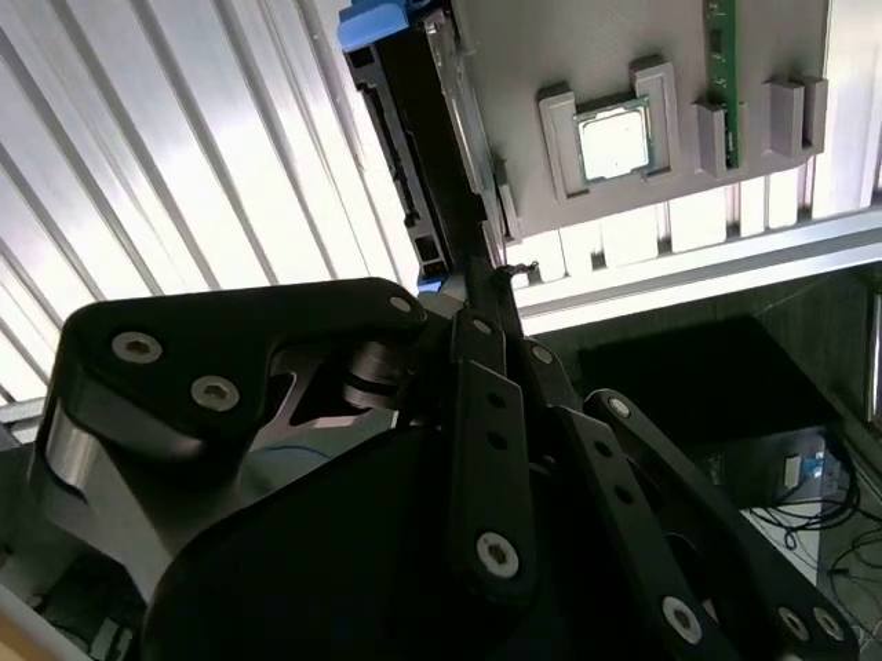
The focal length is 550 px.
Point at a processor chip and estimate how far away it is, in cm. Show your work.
Position in the image: (613, 137)
Edges: (610, 107), (619, 175)
Apparent size = √((619 - 610)² + (175 - 107)²) = 69 px
Real size ≈ 3.4 cm
Distance from the camera = focal length · real size / apparent size = 550 · 3.4 / 69 = 27.1 cm
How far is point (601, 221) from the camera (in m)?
0.32
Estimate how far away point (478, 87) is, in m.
0.27
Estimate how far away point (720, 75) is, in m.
0.25
